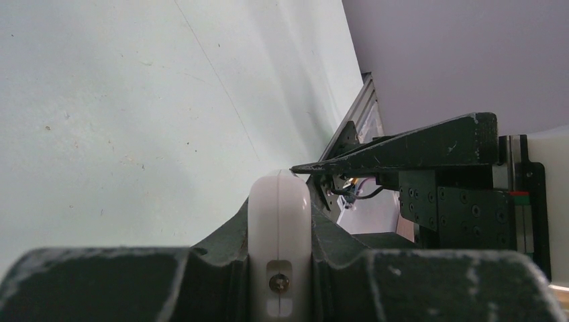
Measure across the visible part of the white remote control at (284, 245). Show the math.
Actual size: about 1.8 cm
Endpoints: (247, 246), (310, 245)
Apparent size = sqrt((310 - 247)^2 + (246 - 245)^2) = 63 px
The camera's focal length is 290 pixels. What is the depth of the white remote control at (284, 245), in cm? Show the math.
Distance from the camera = focal length * actual size / apparent size = 290 * 1.8 / 63 = 8.3 cm
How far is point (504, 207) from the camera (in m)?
0.12
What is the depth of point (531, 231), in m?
0.12
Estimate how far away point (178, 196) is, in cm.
25.7
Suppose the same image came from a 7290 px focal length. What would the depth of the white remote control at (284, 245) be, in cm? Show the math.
Distance from the camera = focal length * actual size / apparent size = 7290 * 1.8 / 63 = 208.3 cm
